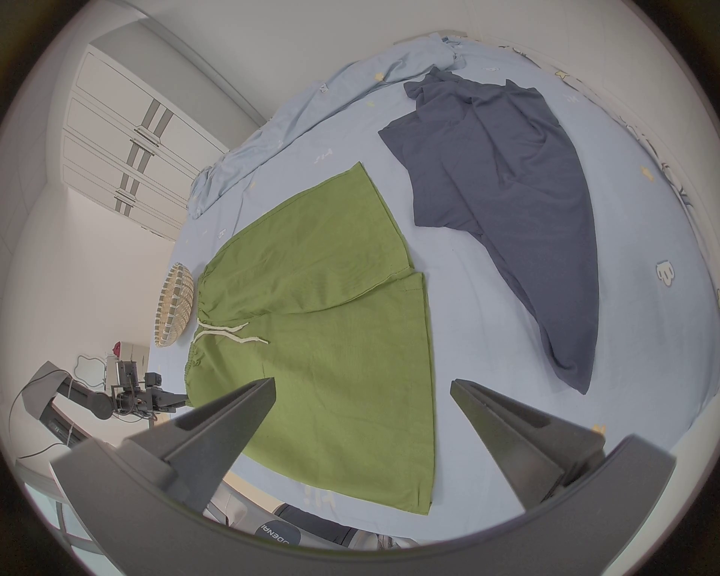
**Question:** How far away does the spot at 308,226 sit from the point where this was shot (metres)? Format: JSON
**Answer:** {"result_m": 0.334}

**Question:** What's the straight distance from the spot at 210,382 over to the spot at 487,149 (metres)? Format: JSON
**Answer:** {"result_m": 0.635}

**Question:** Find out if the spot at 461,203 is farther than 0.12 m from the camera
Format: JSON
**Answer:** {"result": true}

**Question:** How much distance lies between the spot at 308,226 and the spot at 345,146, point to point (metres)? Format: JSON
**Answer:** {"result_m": 0.221}

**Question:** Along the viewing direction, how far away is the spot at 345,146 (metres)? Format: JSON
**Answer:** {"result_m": 0.377}

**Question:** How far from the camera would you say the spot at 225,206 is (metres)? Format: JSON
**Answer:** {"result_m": 0.613}

